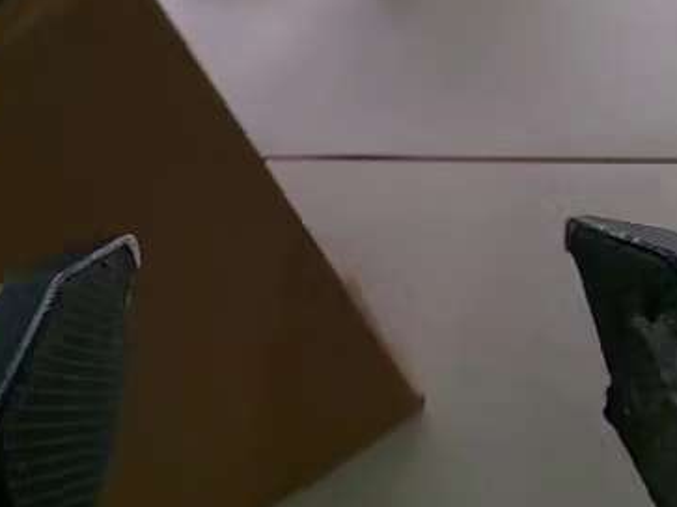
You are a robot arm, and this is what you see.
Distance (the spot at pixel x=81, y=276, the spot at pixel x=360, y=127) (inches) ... 9.8
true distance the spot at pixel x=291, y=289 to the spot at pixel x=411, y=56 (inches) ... 7.6
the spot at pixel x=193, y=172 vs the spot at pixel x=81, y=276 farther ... spot at pixel x=193, y=172
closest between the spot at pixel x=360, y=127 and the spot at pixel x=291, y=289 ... spot at pixel x=291, y=289
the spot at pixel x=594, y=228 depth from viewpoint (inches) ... 3.9
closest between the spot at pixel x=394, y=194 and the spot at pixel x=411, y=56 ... spot at pixel x=394, y=194
